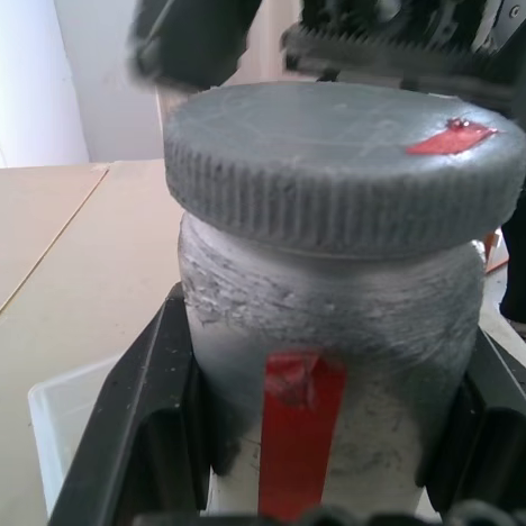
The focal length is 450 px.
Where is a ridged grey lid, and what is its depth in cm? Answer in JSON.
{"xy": [308, 180], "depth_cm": 5.0}
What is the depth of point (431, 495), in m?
0.070
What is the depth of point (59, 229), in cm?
48.5
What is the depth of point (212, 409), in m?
0.066
